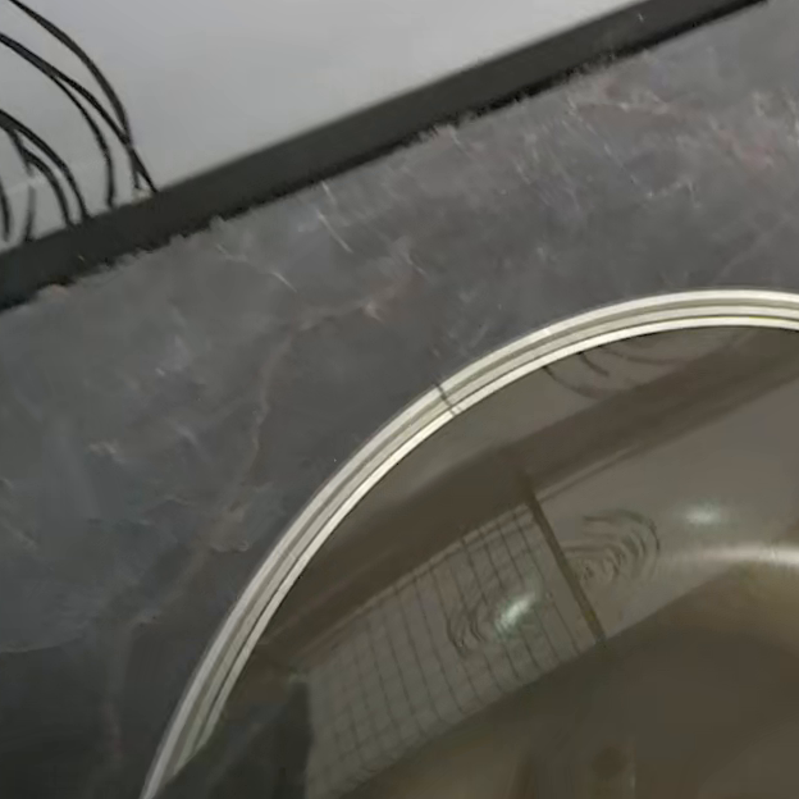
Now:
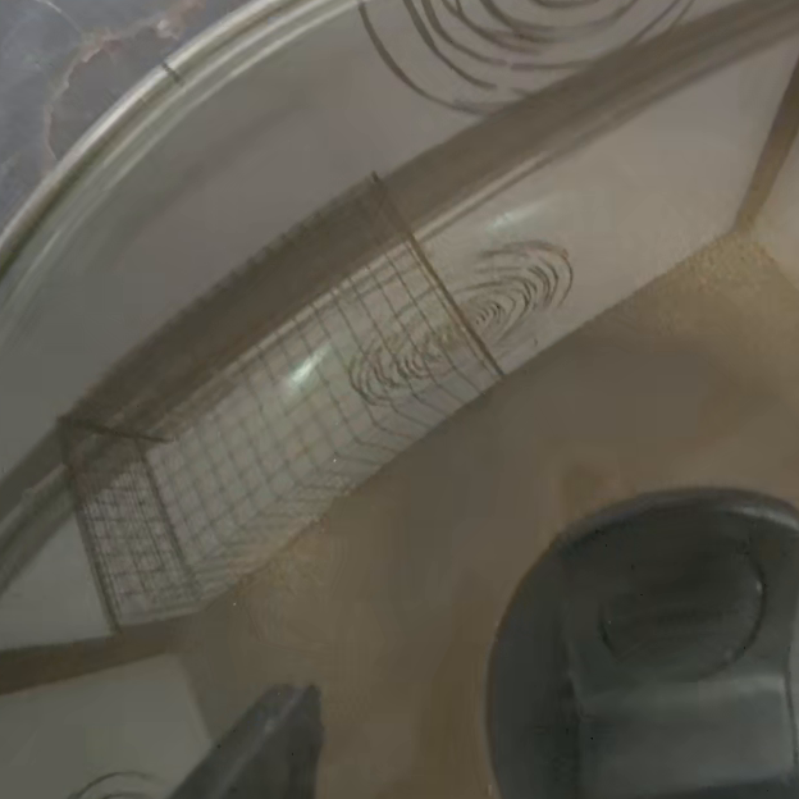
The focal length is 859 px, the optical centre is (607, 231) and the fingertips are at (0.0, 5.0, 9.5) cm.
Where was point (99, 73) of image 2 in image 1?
[314, 341]
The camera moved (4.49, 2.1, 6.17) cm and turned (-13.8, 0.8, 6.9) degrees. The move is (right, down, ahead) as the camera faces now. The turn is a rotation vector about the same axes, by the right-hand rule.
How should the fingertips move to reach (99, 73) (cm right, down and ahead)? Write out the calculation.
Match in image 1: (314, 341)
Lens distortion: small
Without the rotation = (314, 341) rotated by (13.8, -0.8, -6.9) degrees = (305, 169)
Shift in x = 305 − 99 = 206 px
Pixels from centre = 305 − 607 = -302 px
Depth = (focal length × move right − pixels from centre × move ahead) ÷ shift = (859 × 4.49 − (-302) × 6.17) ÷ 206 = (3856.91 − (-1863.34)) ÷ 206 = 5720.25 ÷ 206 = 27.8 cm
Right of the camera ≈ -16.5 cm
Down from the camera ≈ -4.8 cm
From the fingertips = (right, down, depth) − fingertips = (-16.5, -4.8, 27.8) − (0.0, 5.0, 9.5) = (-16.5, -9.8, 18.3) cm
Between the fingers? no
